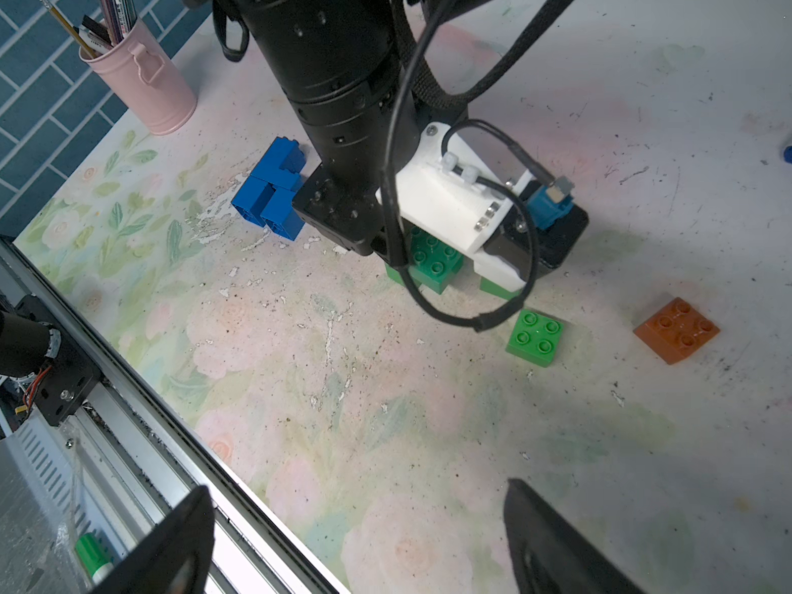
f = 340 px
**Question:** Drawing a vertical line through the green square @ column 535, row 336, how many of the orange square brick @ column 676, row 332 and the green square @ column 535, row 336 lie strictly to its left in the picture: one or none? Return JSON.
**Answer:** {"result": "none"}

**Question:** If a detector's box slid from the green square @ column 535, row 336 onto the orange square brick @ column 676, row 332 by mistake, did it slide left or right? Return JSON.
**Answer:** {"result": "right"}

